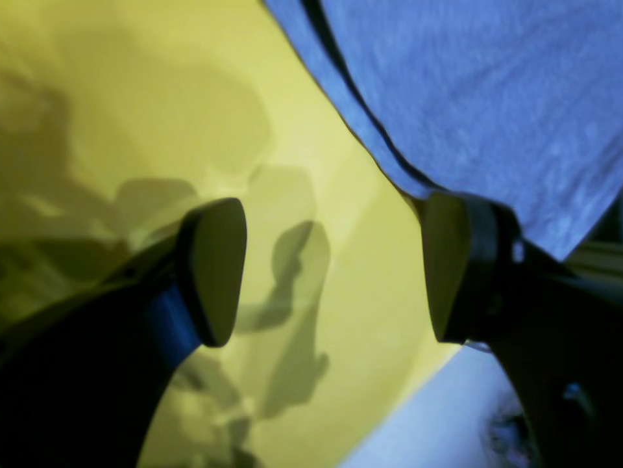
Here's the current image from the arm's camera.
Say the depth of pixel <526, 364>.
Approx. 0.070 m.

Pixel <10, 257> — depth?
Approx. 0.132 m.

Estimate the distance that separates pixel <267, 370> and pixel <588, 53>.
Approx. 0.327 m.

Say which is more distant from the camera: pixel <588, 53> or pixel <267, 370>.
Pixel <588, 53>.

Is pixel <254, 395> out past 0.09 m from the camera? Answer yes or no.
Yes.

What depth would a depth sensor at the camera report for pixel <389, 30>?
Approx. 0.179 m.

